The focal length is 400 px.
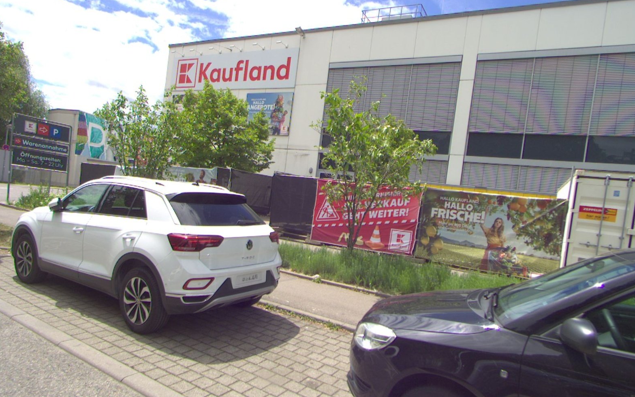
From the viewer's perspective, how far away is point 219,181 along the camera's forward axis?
1666 centimetres

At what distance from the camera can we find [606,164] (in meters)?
17.3

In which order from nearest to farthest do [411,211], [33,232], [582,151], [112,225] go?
1. [112,225]
2. [33,232]
3. [411,211]
4. [582,151]

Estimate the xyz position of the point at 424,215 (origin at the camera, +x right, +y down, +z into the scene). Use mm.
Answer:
(3048, 482, 11624)

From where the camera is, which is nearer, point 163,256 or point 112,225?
point 163,256

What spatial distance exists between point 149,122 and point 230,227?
10140 mm

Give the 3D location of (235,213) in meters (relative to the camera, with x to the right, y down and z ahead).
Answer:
(-1.08, 0.19, 5.19)

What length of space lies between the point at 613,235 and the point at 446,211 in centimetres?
377

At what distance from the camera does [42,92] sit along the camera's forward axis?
58.4m

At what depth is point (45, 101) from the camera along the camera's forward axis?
5707 cm

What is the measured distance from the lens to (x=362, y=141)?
714cm

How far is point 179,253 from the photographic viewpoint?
12.5 ft

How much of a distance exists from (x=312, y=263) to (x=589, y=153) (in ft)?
51.4

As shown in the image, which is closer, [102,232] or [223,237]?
[223,237]

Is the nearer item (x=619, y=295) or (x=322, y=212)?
(x=619, y=295)

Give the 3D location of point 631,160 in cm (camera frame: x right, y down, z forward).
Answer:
(1288, -147, 1703)

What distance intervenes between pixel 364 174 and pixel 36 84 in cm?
6782

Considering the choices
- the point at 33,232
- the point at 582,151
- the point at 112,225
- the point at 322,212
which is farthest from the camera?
the point at 582,151

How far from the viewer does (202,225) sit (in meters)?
4.06

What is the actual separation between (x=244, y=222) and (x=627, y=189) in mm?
9308

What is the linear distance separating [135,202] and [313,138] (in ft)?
64.3

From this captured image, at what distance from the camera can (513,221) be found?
10477 mm

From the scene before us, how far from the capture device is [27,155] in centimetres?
1545
